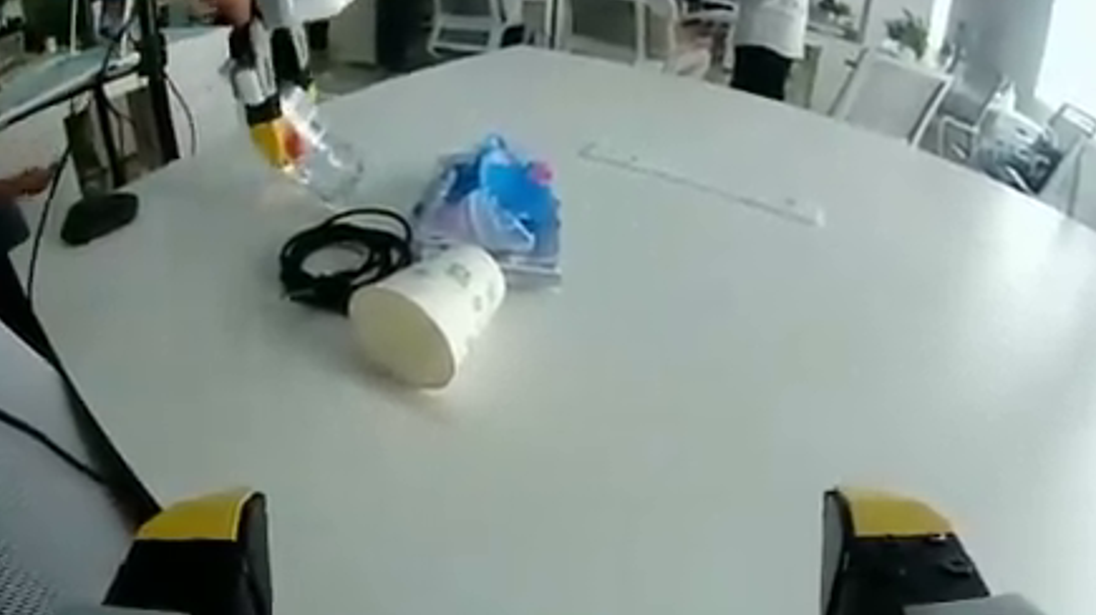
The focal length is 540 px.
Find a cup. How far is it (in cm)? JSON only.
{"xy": [422, 318], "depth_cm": 28.5}
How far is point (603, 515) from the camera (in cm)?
24.6
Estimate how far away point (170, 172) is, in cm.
55.6
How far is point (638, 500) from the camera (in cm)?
25.5
